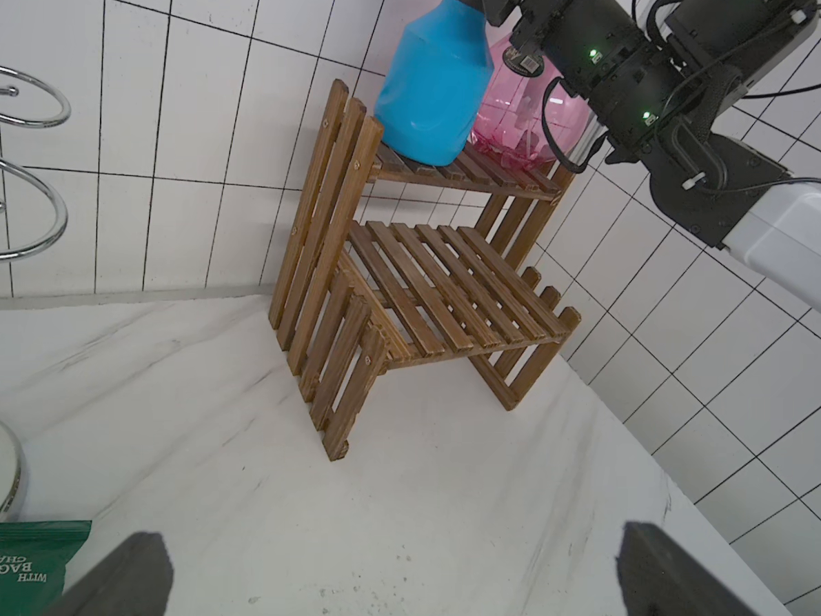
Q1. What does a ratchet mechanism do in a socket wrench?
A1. It lets the wrench turn a fastener in one direction while swinging freely back in the other.

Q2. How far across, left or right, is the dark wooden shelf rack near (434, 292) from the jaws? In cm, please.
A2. right: 6.6

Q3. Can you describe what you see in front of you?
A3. A two-level slatted wooden rack stands on a pale, marble-look surface against white tiled walls, with a blue bottle-like container and a clear pink container on top. Another robot arm reaches in from the upper right towards the blue container. Curved metal rings and part of a green packet show at the left edge.

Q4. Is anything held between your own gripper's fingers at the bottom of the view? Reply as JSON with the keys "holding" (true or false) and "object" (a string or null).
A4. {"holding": false, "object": null}

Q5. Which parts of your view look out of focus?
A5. The dark shapes along the bottom edge

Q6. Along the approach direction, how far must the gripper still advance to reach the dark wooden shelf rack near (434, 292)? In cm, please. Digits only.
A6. 38.4

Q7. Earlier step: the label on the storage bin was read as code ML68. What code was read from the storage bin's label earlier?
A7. The code on the storage bin's label was ML68.

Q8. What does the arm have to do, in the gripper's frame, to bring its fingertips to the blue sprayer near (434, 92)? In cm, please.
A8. right: 5.2; up: 4.6; forward: 36.5

